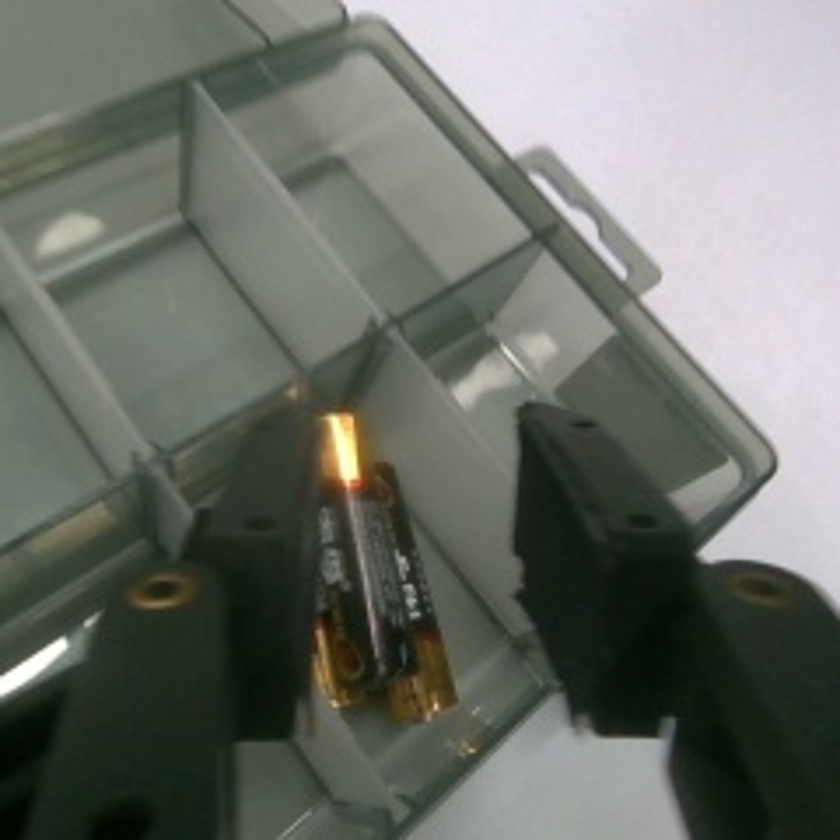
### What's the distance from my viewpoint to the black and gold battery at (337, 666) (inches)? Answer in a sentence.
It's about 5.4 inches away.

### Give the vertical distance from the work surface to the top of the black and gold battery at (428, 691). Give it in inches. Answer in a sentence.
Its top is 0.8 inches up.

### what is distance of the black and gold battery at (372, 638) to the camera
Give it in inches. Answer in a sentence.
The depth is 5.2 inches.

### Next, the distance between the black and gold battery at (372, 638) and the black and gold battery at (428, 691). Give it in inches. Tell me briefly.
Best guess: 0.6 inches.

